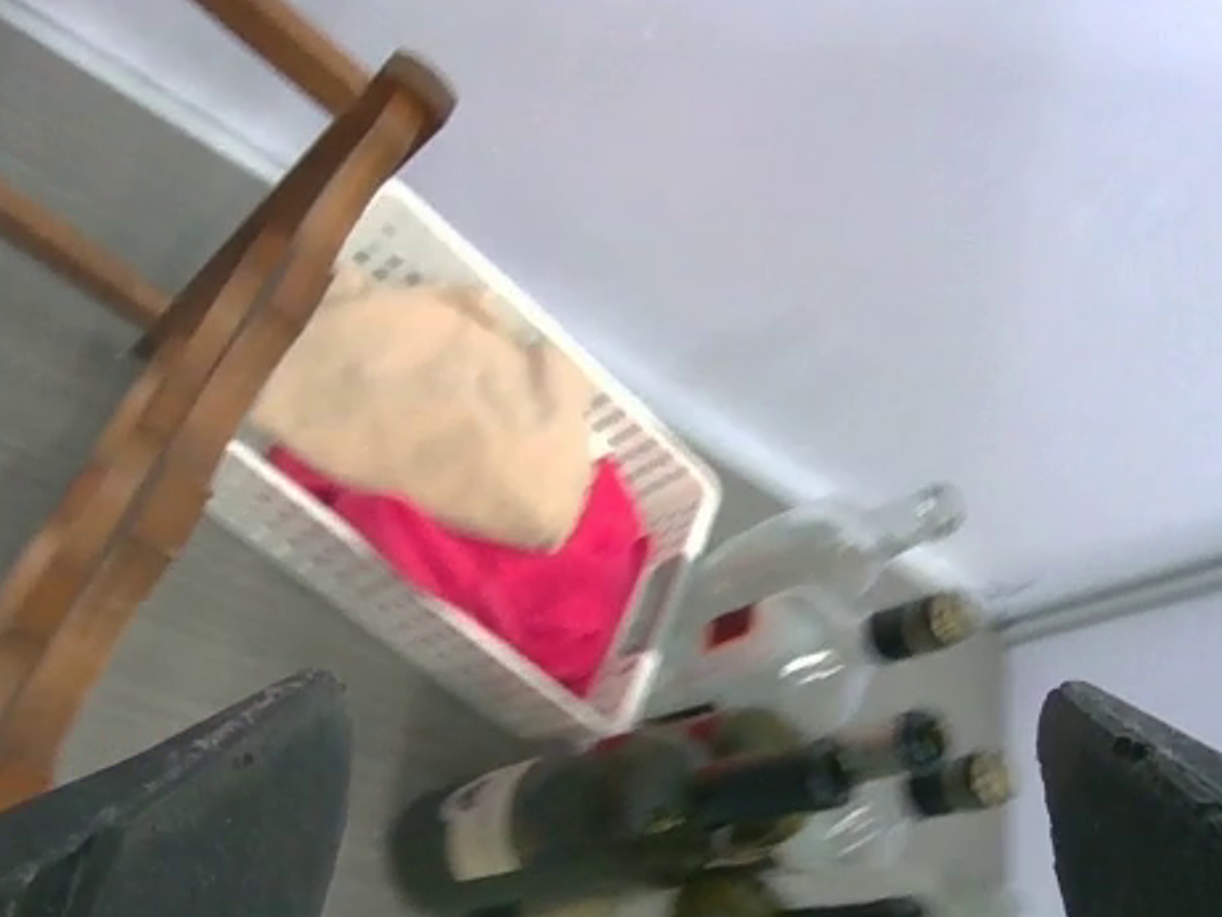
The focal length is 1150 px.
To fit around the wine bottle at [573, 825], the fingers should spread 0.06 m.
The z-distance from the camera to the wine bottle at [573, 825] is 0.52 m.
